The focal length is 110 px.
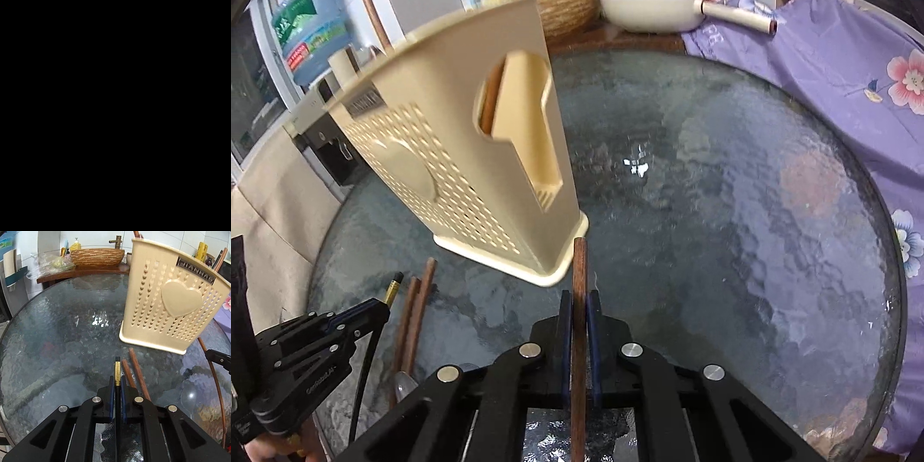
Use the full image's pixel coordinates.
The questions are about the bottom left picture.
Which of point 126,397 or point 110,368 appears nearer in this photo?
point 126,397

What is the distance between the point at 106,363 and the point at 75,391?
0.060 meters

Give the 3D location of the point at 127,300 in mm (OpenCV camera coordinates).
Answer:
(15, -59, 130)

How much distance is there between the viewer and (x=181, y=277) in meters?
0.084

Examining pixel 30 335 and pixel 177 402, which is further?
pixel 30 335

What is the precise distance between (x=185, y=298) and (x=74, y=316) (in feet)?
0.696

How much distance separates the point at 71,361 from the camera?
0.508ft

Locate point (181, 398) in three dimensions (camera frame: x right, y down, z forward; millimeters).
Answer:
(100, 79, 130)

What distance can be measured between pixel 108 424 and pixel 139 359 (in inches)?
4.19

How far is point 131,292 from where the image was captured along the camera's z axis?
0.117 m

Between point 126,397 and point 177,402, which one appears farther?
point 177,402

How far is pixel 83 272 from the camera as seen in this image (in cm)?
52.0

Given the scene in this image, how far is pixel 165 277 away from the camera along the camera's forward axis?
0.091 metres

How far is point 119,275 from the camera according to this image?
18.80 inches

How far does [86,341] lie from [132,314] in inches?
3.53

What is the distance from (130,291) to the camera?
11.7 centimetres

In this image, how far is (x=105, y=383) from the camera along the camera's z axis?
0.140 meters
